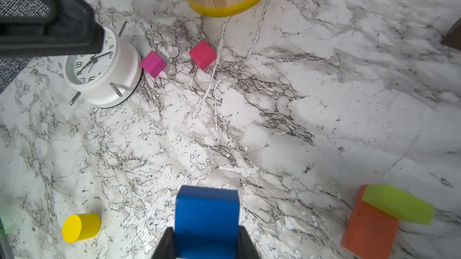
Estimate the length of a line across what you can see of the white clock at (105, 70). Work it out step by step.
Actual size ≈ 10.6 cm
Opposite edges: (78, 91), (134, 48)
Size in pixels = √((134 − 78)² + (91 − 48)²) = 71 px
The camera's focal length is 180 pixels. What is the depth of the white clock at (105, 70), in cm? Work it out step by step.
Distance from the camera = focal length × actual size / size in pixels = 180 × 10.6 / 71 = 26.9 cm
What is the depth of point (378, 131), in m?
0.196
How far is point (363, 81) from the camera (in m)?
0.214
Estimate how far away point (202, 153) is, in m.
0.242
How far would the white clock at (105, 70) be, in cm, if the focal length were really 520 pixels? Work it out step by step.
Distance from the camera = focal length × actual size / size in pixels = 520 × 10.6 / 71 = 77.6 cm
